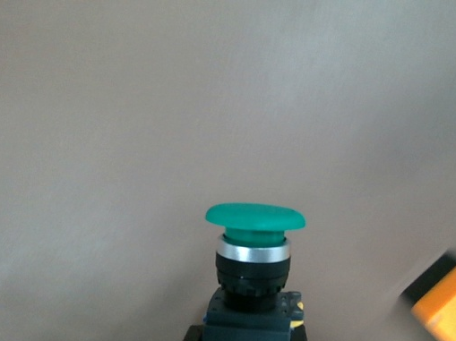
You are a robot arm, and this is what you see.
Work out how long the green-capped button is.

Probably 3.6 cm.

